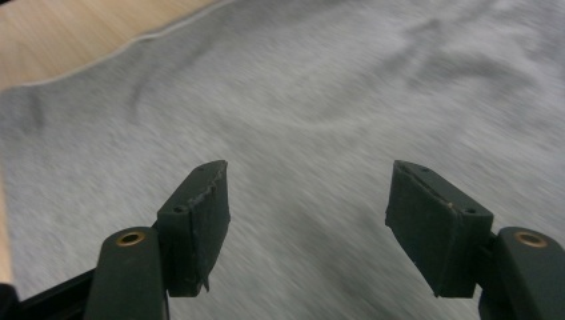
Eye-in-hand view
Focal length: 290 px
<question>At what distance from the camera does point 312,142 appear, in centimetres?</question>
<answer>16.0 cm</answer>
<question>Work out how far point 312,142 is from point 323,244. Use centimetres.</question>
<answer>5.7 cm</answer>
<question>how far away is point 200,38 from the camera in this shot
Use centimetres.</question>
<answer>22.4 cm</answer>
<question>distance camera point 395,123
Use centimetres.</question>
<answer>15.9 cm</answer>
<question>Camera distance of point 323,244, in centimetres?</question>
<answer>12.9 cm</answer>
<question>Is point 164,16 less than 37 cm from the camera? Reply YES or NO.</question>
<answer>YES</answer>
